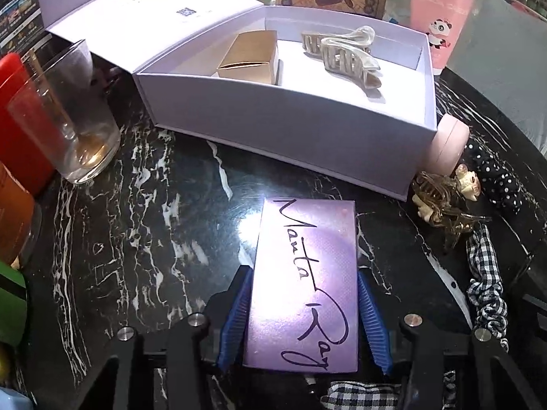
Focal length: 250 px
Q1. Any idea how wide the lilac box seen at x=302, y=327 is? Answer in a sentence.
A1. The lilac box seen at x=302, y=327 measures 4.7 cm across.

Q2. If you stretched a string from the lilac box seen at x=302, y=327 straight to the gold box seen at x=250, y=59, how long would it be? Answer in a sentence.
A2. A straight line from the lilac box seen at x=302, y=327 to the gold box seen at x=250, y=59 would be 19.5 cm long.

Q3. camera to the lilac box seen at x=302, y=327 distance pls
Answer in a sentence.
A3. In camera coordinates, the lilac box seen at x=302, y=327 has a depth of 9.8 cm.

